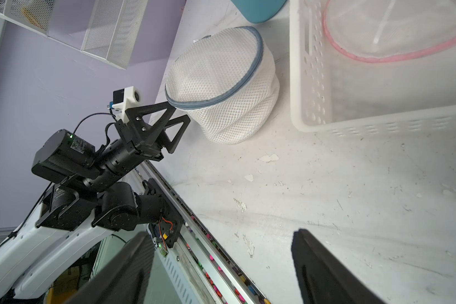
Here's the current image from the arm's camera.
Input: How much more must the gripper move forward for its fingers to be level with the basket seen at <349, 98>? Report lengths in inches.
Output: 6
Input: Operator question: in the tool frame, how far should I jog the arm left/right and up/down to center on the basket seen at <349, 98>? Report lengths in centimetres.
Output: right by 16 / up by 2
